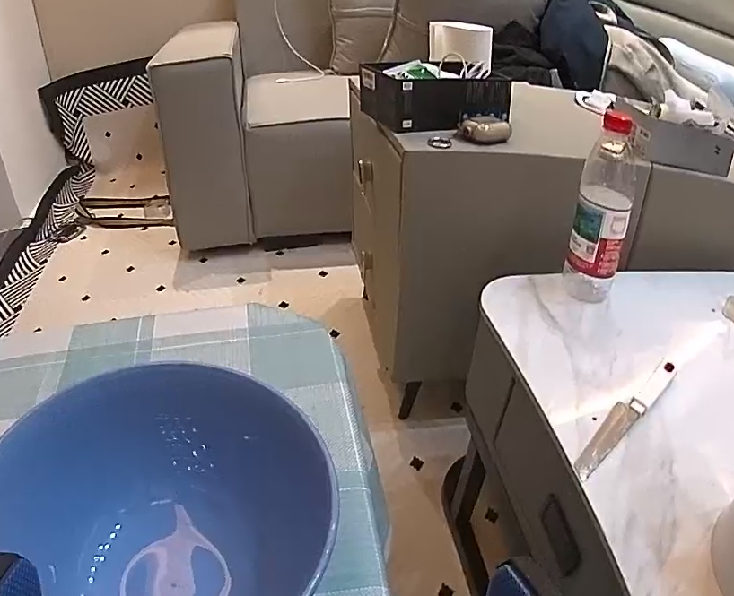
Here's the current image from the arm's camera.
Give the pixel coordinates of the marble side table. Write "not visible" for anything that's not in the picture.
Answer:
677,398
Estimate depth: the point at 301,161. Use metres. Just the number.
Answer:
1.247
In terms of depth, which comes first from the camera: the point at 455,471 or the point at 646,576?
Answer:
point at 646,576
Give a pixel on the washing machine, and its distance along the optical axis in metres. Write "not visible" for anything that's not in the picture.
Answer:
not visible
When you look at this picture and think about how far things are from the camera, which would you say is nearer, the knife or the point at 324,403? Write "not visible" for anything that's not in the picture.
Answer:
point at 324,403
